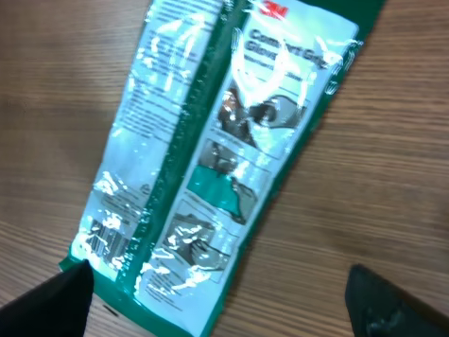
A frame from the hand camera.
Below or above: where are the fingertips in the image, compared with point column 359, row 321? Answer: Above
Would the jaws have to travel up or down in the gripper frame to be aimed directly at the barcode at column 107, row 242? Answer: Down
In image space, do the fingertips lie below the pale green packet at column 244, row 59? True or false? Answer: True
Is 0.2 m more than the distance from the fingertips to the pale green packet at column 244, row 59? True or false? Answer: True
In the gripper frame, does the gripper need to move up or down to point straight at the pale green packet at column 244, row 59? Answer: Up
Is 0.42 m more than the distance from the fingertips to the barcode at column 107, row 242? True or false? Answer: True
